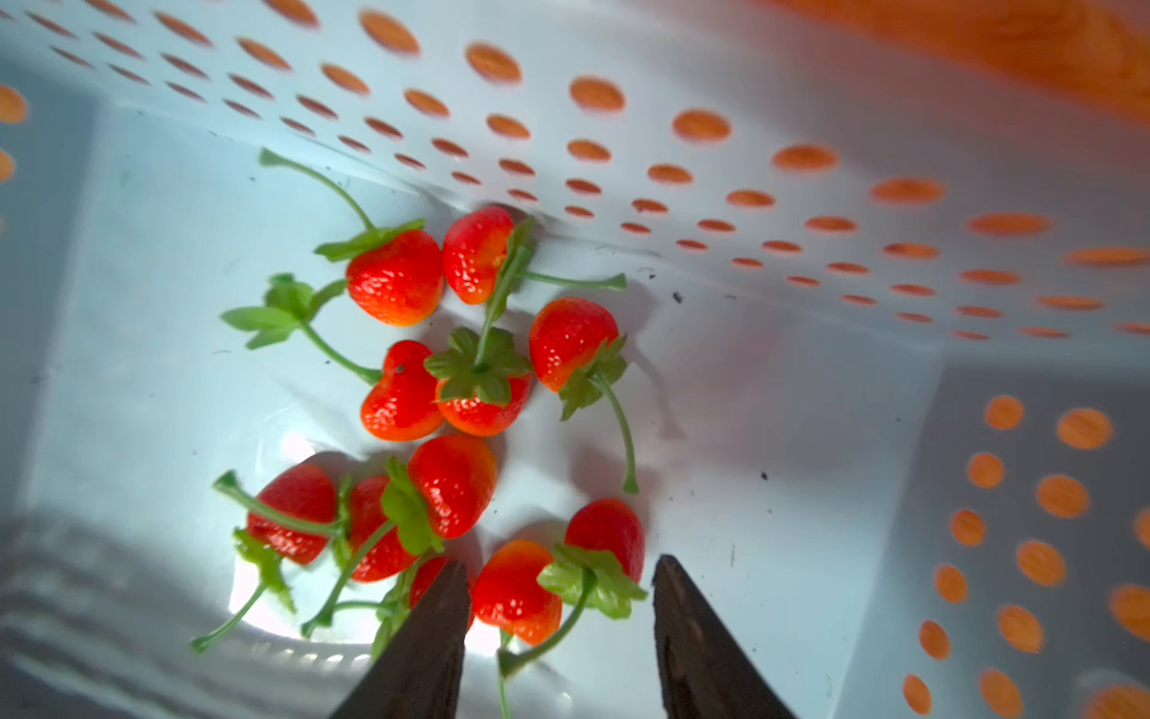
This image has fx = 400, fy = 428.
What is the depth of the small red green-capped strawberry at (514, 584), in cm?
11.4
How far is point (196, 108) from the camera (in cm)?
11.3
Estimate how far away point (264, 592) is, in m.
0.131
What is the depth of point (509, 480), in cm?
12.7
